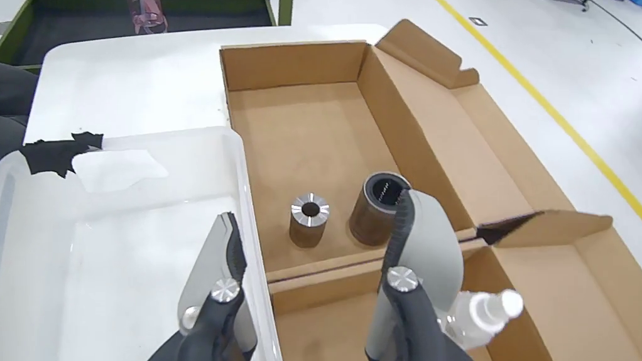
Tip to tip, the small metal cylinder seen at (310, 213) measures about 59 mm.
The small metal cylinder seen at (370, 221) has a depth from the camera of 309 mm.
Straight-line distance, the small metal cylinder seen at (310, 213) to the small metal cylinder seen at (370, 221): 63 mm.
